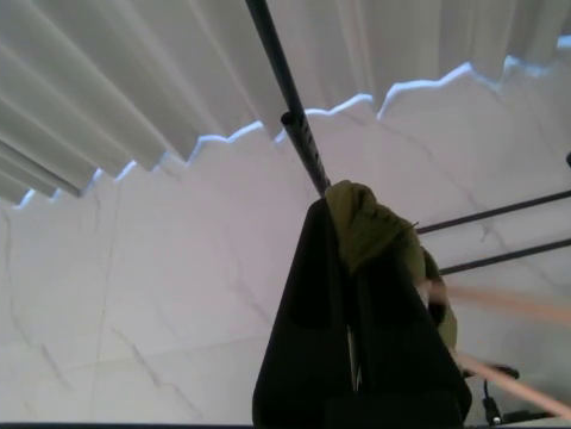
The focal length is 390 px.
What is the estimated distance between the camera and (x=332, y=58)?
51.27 inches

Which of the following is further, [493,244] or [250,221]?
[250,221]

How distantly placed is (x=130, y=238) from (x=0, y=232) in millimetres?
689

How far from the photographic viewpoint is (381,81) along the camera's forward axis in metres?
1.356

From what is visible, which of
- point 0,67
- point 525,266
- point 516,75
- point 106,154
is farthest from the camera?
point 106,154

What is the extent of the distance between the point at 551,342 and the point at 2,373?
1784mm

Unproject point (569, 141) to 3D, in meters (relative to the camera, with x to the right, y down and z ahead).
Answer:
(0.905, -0.233, 1.175)

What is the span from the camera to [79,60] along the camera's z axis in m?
1.171

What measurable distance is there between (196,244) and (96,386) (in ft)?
1.844

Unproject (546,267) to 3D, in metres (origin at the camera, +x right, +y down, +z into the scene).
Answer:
(0.736, 0.149, 1.041)

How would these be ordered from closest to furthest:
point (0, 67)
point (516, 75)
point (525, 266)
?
point (525, 266)
point (0, 67)
point (516, 75)

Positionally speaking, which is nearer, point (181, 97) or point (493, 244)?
point (493, 244)

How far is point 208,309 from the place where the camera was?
129.8 cm

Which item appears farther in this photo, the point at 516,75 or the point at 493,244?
the point at 516,75

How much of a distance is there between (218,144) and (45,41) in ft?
2.179

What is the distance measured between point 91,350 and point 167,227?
49.9 cm

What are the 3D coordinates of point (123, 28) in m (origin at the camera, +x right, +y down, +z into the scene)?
(-0.464, -0.536, 1.126)

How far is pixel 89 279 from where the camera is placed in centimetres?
149.6

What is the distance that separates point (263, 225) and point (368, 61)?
2.162ft

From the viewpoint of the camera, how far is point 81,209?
166.4cm

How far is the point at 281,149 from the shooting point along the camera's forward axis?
1.495 m

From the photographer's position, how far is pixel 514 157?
1.206 m

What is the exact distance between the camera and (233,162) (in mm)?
1537
